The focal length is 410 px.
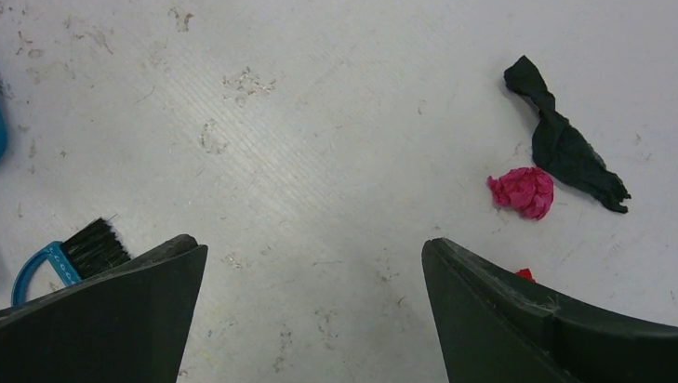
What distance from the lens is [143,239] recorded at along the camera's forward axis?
0.27m

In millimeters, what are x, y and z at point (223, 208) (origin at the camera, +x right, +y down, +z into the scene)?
(-81, 12, 279)

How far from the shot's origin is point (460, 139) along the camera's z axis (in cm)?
30.5

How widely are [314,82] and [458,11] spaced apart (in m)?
0.13

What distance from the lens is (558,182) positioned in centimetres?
30.9

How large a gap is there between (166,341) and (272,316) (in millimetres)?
169

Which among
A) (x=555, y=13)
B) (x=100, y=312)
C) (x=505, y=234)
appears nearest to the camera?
(x=100, y=312)

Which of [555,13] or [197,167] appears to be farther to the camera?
[555,13]

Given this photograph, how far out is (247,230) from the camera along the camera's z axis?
0.28 m

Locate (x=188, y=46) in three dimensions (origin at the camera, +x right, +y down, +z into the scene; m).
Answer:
(-0.110, -0.105, 0.290)

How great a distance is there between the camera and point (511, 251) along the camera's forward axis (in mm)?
299

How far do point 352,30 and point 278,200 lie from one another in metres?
0.14

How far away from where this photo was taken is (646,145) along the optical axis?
1.055 ft

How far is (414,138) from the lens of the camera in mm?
301

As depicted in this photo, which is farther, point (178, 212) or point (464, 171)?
point (464, 171)

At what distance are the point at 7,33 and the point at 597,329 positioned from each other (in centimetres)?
37.4

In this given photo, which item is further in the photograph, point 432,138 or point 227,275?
point 432,138

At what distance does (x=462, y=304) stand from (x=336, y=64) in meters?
0.23

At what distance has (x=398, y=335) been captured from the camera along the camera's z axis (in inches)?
11.10

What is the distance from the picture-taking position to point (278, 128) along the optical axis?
0.29m

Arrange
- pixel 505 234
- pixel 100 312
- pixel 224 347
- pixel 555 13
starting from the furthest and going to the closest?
pixel 555 13 > pixel 505 234 > pixel 224 347 > pixel 100 312

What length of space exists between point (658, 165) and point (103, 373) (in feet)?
1.26

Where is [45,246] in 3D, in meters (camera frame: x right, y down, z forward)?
(-0.200, 0.038, 0.262)
